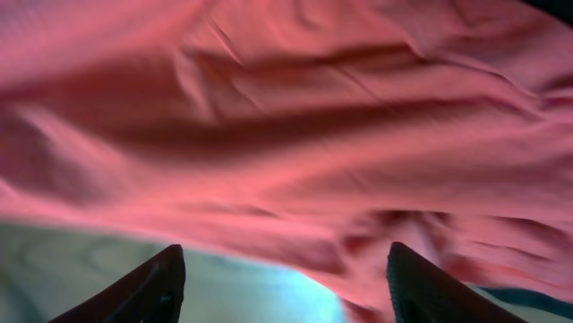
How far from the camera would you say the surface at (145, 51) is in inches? 10.4 inches
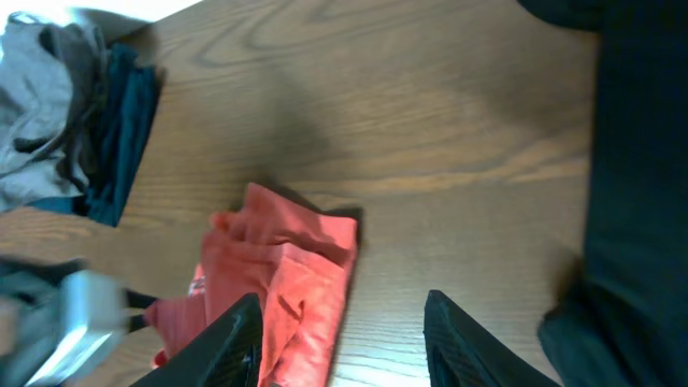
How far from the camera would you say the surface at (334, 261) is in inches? 13.5 inches
